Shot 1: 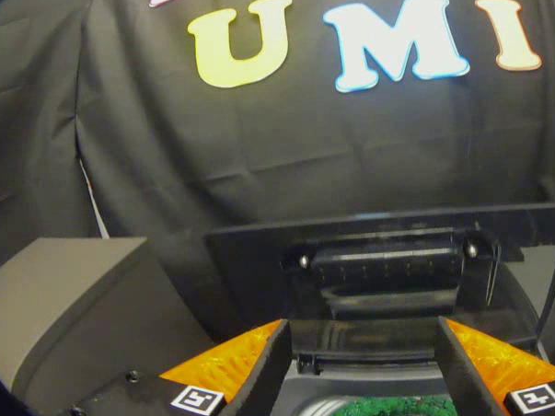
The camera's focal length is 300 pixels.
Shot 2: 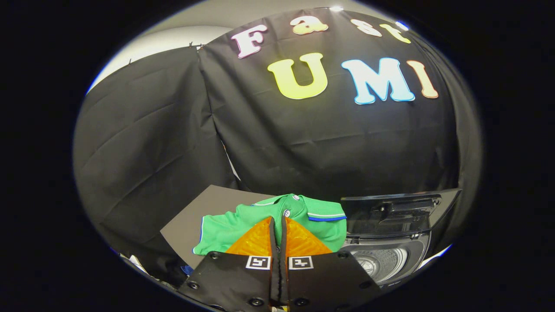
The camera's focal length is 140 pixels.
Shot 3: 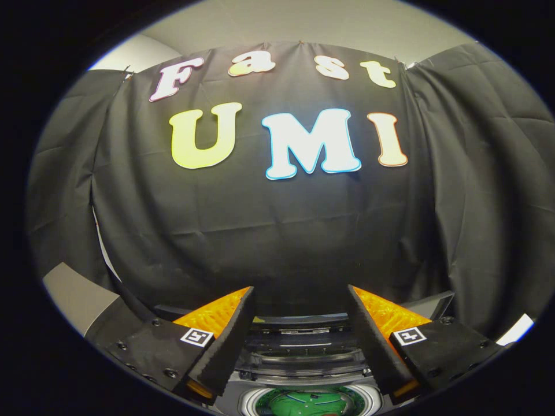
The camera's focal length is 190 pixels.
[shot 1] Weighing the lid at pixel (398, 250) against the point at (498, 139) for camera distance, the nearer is the lid at pixel (398, 250).
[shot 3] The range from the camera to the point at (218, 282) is 71.5 centimetres.
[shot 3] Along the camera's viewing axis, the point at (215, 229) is 69.3 centimetres out.
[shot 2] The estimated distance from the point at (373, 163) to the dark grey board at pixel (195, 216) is 88.3 centimetres.
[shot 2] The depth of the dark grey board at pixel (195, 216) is 33.6 centimetres.
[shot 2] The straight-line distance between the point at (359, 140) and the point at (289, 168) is 48.4 centimetres.
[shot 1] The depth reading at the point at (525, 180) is 63.3 centimetres.
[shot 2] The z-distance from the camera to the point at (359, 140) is 67.7 centimetres.
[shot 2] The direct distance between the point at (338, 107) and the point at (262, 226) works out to 72.6 centimetres.
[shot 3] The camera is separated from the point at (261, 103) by 66.4 centimetres.
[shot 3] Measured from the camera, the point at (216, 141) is 67.8 centimetres away.
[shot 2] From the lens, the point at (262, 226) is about 11.6 centimetres away.
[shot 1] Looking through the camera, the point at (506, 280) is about 21.2 centimetres away.
